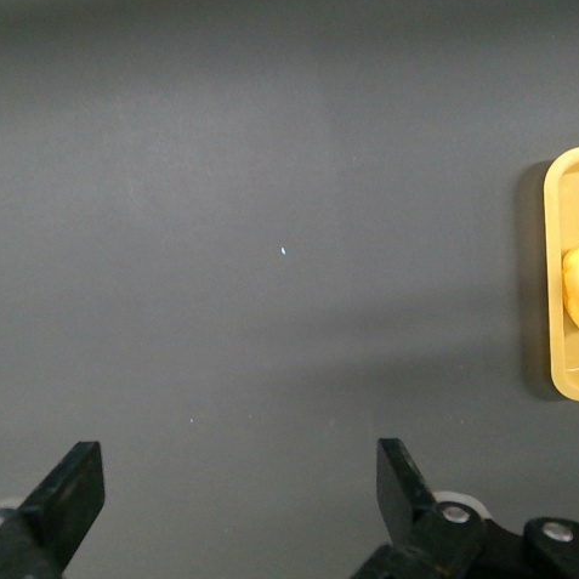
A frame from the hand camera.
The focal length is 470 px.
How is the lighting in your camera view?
Dim and soft, with some shadows
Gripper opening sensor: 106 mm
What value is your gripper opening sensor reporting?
106 mm
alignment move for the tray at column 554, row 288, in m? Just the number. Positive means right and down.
[+0.303, -0.039]
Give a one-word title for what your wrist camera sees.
Workspace
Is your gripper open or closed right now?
The gripper is open, with a wide gap between its fingers.
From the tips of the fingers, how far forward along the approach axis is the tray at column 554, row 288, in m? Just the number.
0.324
